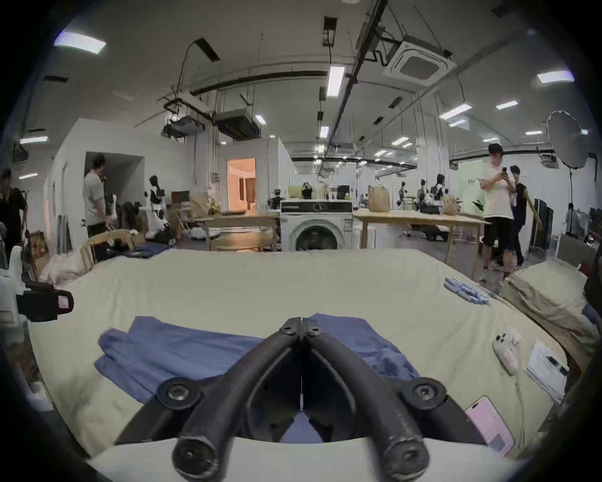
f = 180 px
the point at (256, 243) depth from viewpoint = 1.731 m
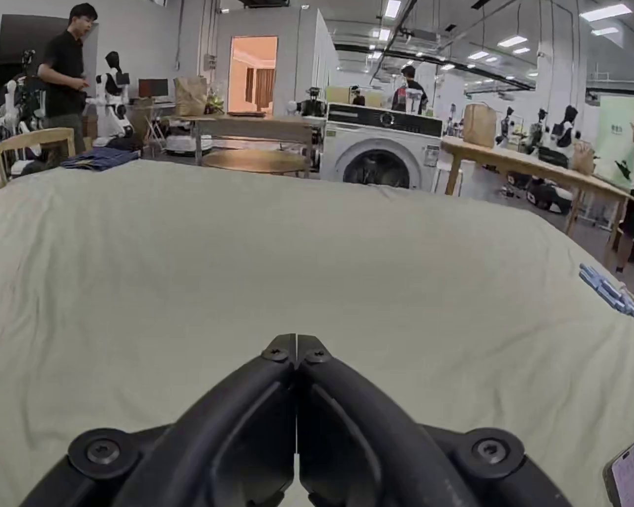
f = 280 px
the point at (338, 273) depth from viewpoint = 0.445 m
